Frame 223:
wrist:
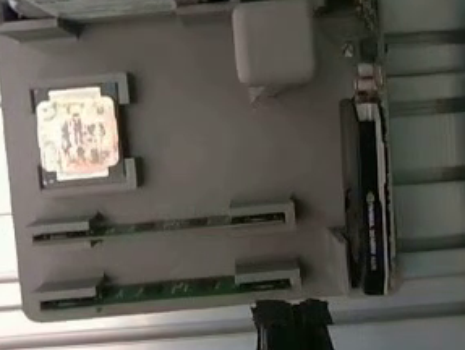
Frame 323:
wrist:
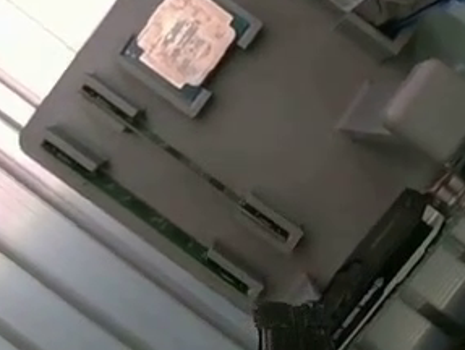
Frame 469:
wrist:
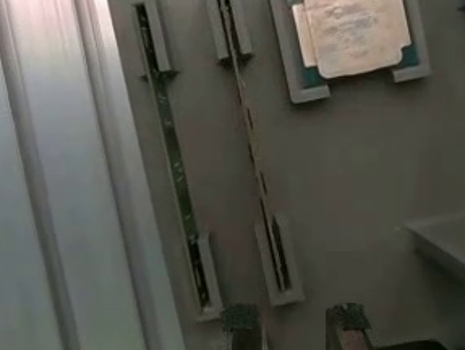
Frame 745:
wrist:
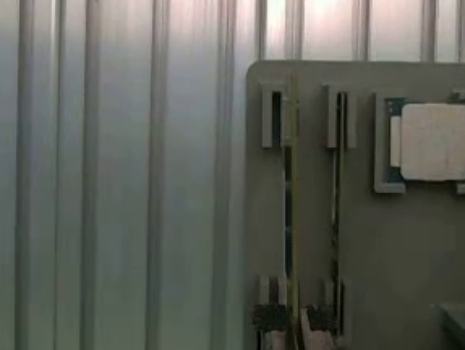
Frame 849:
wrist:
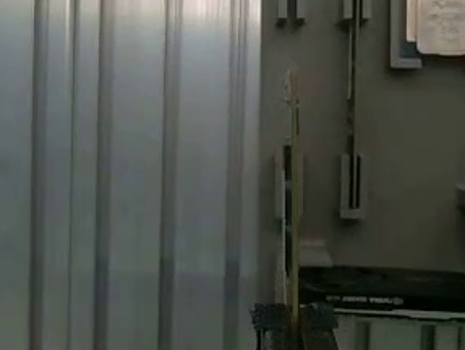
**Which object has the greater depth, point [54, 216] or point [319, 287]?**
point [54, 216]

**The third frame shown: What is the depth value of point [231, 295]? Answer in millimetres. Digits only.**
303

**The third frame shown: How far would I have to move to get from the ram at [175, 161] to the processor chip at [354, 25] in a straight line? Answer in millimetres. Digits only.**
100

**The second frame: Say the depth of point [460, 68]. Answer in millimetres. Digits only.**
354

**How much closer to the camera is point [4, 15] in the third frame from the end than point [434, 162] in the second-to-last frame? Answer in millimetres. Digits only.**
56

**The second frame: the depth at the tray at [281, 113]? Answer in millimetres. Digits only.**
359

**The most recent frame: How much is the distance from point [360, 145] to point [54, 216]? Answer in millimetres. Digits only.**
188

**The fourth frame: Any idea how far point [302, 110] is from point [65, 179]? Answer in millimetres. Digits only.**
147

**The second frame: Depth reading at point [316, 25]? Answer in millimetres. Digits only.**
354

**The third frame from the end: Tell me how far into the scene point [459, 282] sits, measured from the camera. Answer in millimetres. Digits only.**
305

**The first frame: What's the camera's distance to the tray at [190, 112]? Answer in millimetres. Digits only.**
360

